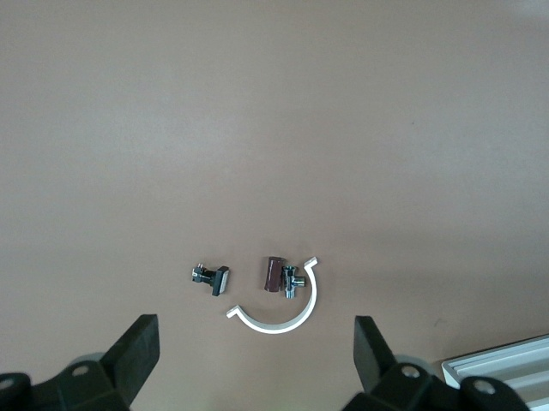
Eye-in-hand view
Prompt: What depth does the camera see pixel (394,229) at? Reply in plain English.
Response: In this image, the depth of pixel (394,229) is roughly 62 cm.

Prompt: What's the length of the vector from pixel (304,153) to pixel (394,229)? Reply in plain English.
Response: The estimated distance from pixel (394,229) to pixel (304,153) is 22 cm.

Prompt: Tell me if pixel (427,208) is nearer to the camera than 47 cm. Write 1 for yes and 0 for no.
Response: 0

Prompt: Give me the depth of pixel (531,71). Reply in plain English.
Response: In this image, the depth of pixel (531,71) is roughly 59 cm.

Prompt: Camera distance of pixel (304,153)? Reply in plain English.
Response: The photo places pixel (304,153) at a depth of 61 cm.

Prompt: For the log: distance between pixel (427,208) and pixel (161,165)? Reply in plain English.
Response: From pixel (427,208) to pixel (161,165) it is 50 cm.

Prompt: Would pixel (286,333) be farther from the viewpoint than pixel (142,324)? Write 1 for yes and 0 for no.
Response: 1

Prompt: Quick sanity check: pixel (161,165) more than 40 cm out from the camera? Write 1 for yes and 0 for no.
Response: 1

